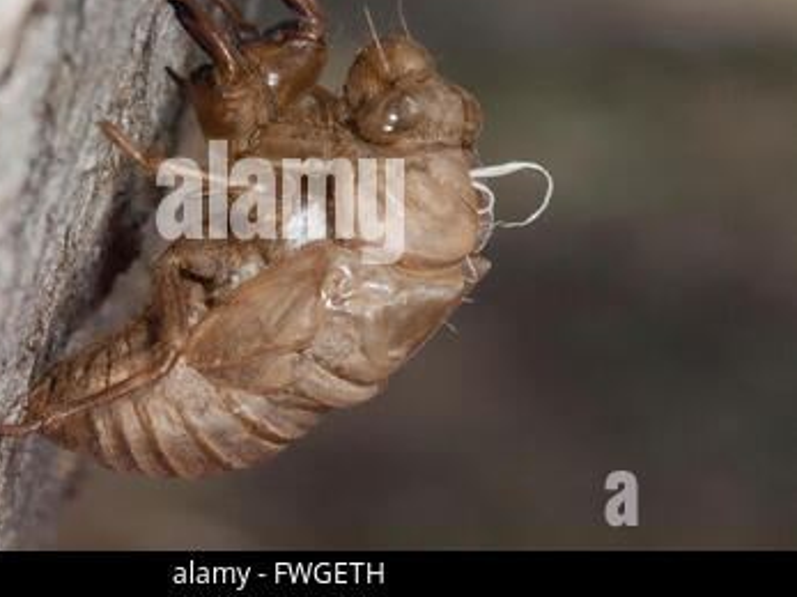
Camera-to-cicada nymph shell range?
About 9.4cm
